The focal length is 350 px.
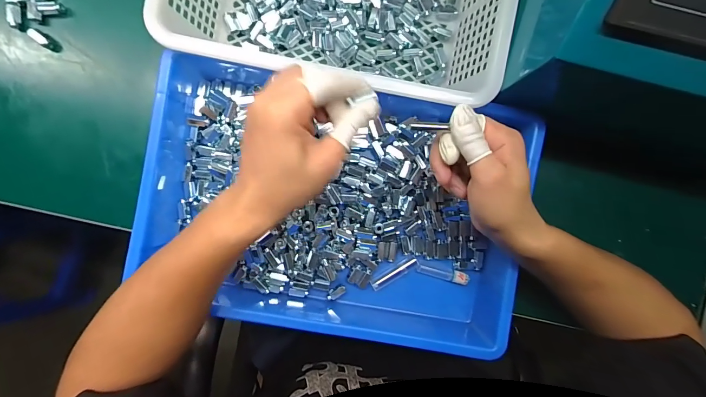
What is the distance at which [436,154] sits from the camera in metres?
0.29

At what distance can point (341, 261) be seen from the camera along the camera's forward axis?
1.257 feet

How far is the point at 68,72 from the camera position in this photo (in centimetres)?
38.0

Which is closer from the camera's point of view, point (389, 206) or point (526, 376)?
point (389, 206)

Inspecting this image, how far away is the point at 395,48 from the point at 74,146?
36.8 cm

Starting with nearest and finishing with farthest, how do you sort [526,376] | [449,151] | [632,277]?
[449,151]
[632,277]
[526,376]

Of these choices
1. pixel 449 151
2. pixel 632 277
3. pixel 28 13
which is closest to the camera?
pixel 449 151

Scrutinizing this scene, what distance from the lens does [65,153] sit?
1.262 feet

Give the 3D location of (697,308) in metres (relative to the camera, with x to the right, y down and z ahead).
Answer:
(0.408, 0.130, 0.413)

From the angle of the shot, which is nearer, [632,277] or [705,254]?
[632,277]

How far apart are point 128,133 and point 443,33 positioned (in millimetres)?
363

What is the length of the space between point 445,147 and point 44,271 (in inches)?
52.46

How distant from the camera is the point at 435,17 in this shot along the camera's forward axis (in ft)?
1.28

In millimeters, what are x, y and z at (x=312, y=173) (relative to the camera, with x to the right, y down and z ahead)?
(-29, -18, 247)

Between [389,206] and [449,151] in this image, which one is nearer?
[449,151]

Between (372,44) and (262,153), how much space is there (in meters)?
0.22

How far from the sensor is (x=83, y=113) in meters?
0.38

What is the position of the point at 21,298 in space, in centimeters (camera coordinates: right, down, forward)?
(-97.5, 29.4, 102.8)

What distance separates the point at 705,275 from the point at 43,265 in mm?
1534

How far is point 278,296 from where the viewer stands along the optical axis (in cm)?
37.8

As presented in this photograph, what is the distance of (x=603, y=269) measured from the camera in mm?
306

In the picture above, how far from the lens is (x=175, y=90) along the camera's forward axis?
1.192 ft

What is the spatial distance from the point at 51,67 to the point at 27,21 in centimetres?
5.0
